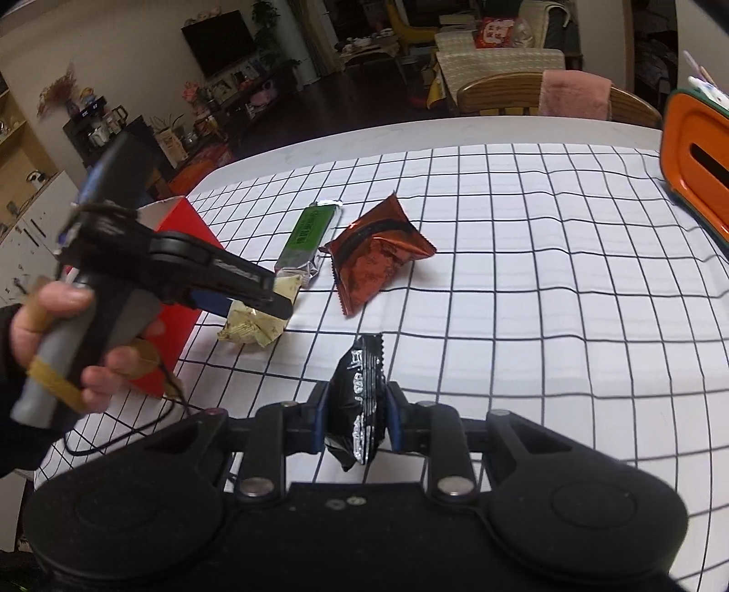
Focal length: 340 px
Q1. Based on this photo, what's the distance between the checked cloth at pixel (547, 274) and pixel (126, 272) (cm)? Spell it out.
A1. Thirty-two centimetres.

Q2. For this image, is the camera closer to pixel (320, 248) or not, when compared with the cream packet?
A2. No.

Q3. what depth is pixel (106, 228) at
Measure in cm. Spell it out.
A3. Fourteen centimetres.

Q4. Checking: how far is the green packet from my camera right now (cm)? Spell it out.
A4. Thirty-six centimetres.

